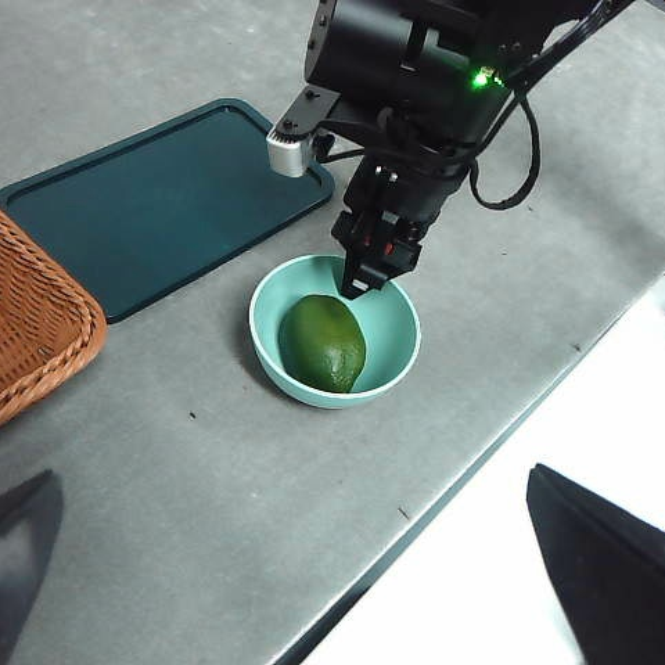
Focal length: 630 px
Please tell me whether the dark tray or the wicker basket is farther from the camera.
dark tray
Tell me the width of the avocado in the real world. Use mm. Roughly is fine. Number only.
64
